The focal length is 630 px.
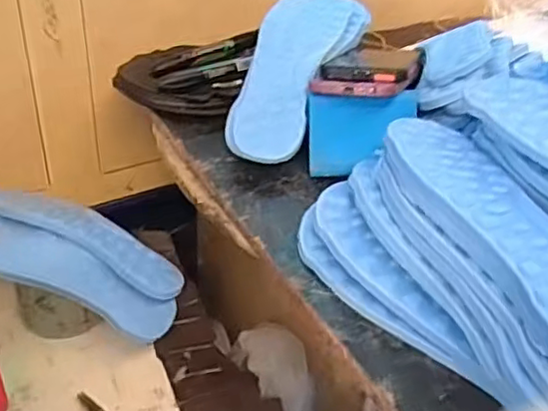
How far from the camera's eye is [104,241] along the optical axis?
1.900 ft

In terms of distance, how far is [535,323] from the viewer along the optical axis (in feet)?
1.118

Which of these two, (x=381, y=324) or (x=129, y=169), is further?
(x=129, y=169)

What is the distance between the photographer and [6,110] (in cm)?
63.7

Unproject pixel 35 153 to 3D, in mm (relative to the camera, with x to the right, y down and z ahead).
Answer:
(-258, -57, 680)

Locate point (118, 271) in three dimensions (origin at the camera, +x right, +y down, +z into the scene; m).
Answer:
(-0.140, 0.060, 0.563)

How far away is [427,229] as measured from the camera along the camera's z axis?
1.355 ft

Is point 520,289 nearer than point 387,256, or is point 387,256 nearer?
point 520,289

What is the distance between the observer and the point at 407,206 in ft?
1.418

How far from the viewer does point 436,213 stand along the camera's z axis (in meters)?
0.407

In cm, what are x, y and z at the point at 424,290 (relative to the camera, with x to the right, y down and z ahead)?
(9.9, 5.6, 41.5)

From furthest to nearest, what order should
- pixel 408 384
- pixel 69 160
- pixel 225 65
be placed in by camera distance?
pixel 69 160, pixel 225 65, pixel 408 384

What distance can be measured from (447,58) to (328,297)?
0.864ft

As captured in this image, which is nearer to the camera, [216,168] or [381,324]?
[381,324]

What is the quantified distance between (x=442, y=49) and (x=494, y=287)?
0.318 metres

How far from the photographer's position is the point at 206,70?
0.622 m

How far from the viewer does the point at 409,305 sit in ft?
1.378

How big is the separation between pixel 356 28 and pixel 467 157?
10.06 inches

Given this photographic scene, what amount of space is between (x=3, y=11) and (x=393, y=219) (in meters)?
0.412

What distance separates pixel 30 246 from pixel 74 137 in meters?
0.172

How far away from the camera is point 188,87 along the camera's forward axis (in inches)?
24.36

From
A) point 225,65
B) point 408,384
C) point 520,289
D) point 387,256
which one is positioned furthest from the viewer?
point 225,65

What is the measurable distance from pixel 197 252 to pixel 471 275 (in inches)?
21.93
